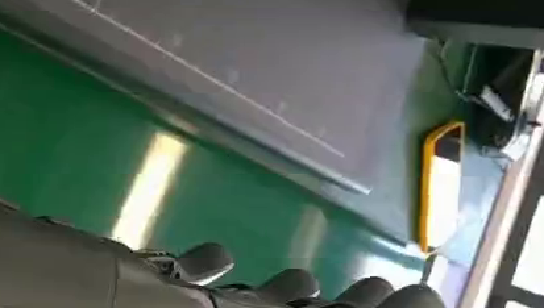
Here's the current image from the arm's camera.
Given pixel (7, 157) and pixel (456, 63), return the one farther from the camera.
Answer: pixel (456, 63)
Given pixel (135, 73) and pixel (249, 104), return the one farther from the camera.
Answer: pixel (249, 104)
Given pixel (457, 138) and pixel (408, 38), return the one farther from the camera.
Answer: pixel (457, 138)
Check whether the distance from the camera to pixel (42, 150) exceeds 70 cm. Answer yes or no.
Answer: no
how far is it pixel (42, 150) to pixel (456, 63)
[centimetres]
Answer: roughly 43.5 cm
